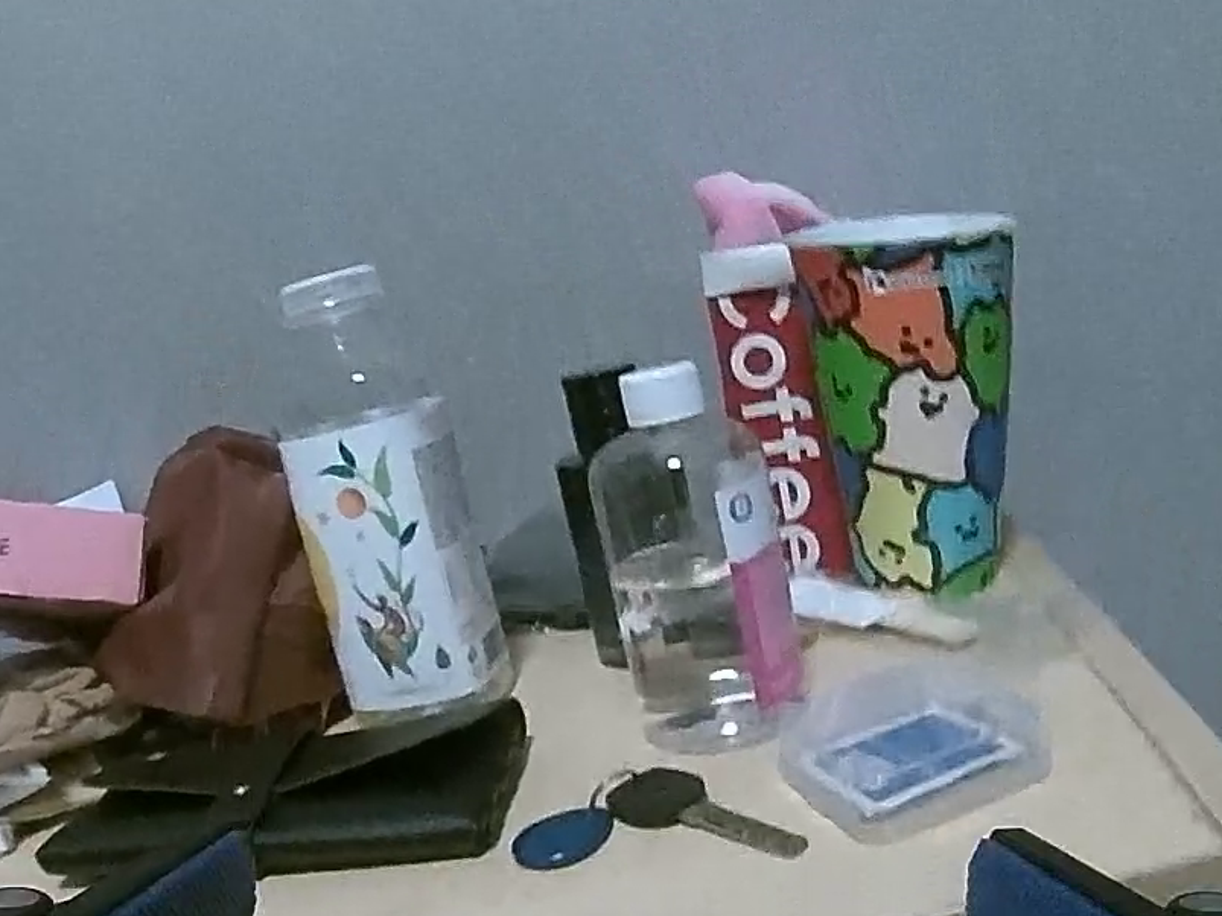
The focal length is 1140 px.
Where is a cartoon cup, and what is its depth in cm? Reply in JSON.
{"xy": [903, 294], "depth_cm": 39.4}
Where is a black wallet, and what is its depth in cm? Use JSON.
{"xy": [353, 796], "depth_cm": 34.4}
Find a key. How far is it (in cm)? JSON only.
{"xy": [667, 796], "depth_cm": 32.8}
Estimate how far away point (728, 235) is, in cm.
50.5
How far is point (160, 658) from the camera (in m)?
0.426
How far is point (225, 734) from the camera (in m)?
0.419
